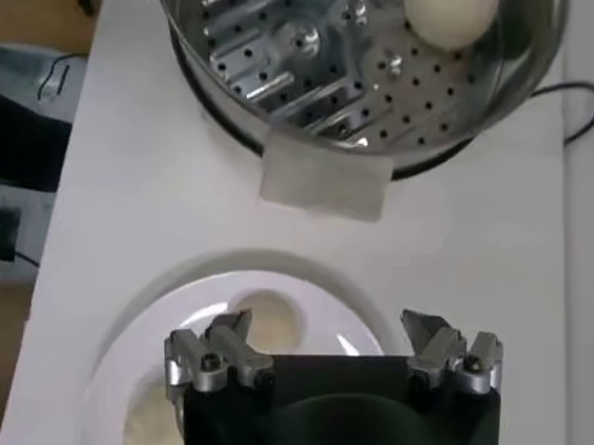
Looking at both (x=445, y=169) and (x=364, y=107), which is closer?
(x=364, y=107)

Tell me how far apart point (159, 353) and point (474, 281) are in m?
0.355

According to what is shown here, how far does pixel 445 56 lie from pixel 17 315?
4.057 ft

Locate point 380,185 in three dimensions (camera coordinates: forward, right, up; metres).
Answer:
(0.265, 0.056, 0.024)

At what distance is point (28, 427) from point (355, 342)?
328mm

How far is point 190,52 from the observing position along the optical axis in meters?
0.240

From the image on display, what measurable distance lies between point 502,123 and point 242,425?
1.650 ft

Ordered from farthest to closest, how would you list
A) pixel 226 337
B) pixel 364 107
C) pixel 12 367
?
pixel 12 367
pixel 364 107
pixel 226 337

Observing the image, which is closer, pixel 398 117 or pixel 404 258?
pixel 398 117

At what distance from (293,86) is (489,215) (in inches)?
11.74

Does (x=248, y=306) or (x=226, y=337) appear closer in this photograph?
(x=226, y=337)

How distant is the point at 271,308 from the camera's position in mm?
399

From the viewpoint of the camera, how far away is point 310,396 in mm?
139

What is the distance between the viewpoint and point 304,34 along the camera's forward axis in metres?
0.331

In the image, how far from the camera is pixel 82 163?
441mm

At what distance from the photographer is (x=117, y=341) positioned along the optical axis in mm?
386

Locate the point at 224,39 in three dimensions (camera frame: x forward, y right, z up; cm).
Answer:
(32.2, -5.8, 14.6)

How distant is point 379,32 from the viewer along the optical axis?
340 millimetres

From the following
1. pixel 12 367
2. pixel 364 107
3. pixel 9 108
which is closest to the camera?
pixel 364 107

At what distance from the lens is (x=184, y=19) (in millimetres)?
320

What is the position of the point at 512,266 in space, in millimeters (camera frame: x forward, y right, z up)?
(466, 256, -52)

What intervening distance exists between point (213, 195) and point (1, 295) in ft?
3.270

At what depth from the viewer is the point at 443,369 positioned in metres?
0.148
